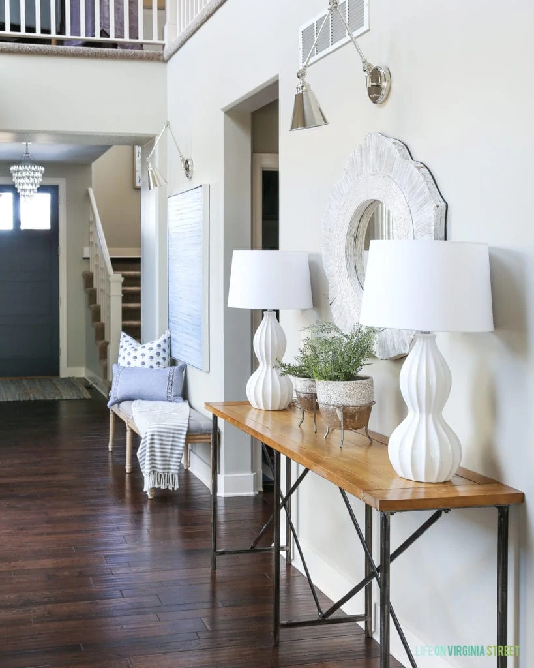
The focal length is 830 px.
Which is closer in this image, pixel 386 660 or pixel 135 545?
pixel 386 660

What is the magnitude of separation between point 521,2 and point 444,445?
121cm

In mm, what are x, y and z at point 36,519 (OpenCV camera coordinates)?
(-1294, 1040, 4676)

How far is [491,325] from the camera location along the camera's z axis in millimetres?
2270

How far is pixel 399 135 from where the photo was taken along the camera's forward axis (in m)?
2.90

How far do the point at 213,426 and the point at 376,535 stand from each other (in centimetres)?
107

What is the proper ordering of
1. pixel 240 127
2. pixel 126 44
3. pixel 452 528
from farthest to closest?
pixel 126 44 → pixel 240 127 → pixel 452 528

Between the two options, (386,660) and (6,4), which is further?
(6,4)

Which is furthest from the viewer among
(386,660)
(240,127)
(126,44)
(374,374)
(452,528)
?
(126,44)

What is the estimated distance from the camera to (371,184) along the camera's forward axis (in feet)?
9.96

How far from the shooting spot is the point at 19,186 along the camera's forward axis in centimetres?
877

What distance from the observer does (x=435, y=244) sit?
7.25ft

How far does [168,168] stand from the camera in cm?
643

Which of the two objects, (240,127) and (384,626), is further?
(240,127)

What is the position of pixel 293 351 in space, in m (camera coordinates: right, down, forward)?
(0.13, 0.09, 4.02)

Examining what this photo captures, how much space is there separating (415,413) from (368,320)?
299 millimetres

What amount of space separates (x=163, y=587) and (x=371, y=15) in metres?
2.50

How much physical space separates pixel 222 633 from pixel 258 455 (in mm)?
2189

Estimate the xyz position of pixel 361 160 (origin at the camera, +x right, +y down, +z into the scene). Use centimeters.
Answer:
(35, -65, 312)

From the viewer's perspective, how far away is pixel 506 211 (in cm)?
231

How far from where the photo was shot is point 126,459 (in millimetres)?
5867

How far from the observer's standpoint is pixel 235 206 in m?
5.11

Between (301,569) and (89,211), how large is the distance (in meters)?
7.50
